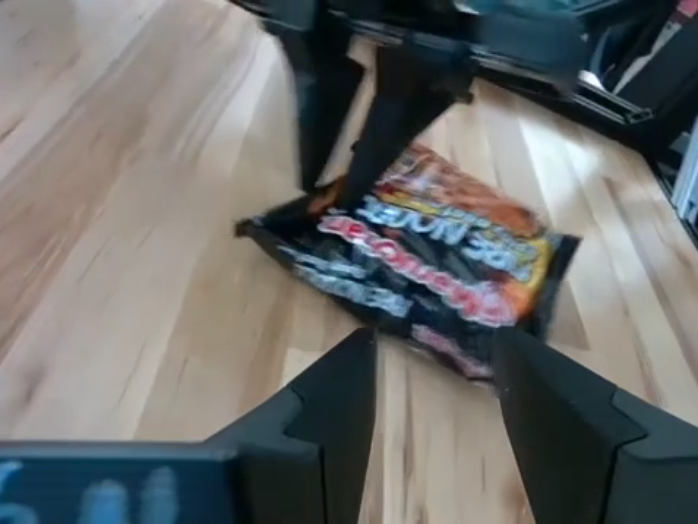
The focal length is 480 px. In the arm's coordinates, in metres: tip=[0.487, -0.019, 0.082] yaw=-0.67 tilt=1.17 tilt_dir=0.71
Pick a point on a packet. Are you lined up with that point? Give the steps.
Packet: at (441, 262)
Spot straight below the gripper: (326, 485)
Offset right in the image ≈ 0.034 m
Offset up in the image ≈ 0.094 m
Image right, in the arm's axes = (cos(yaw), sin(yaw)) = (cos(-0.67), sin(-0.67)) = (0.784, -0.621)
Image up, in the arm's axes = (-sin(yaw), cos(yaw)) = (0.621, 0.784)
Move = offset right * image right + offset up * image up = 0.034 * (0.784, -0.621) + 0.094 * (0.621, 0.784) = (0.085, 0.053) m
New position = tip + move = (0.487, -0.019) + (0.085, 0.053) = (0.572, 0.034) m
Length of the move = sqrt(0.085^2 + 0.053^2) = 0.100 m
Lined up (within 0.02 m)? 0.100 >= 0.02, so no
